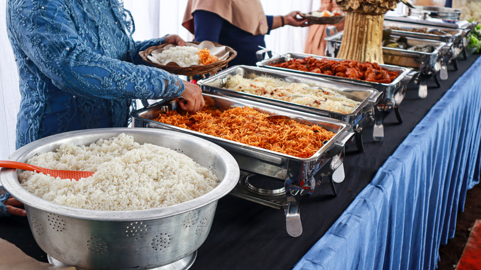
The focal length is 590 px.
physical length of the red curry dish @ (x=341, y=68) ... 0.46 meters
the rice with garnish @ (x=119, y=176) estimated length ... 0.40 meters
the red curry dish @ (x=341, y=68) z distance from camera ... 2.10 meters
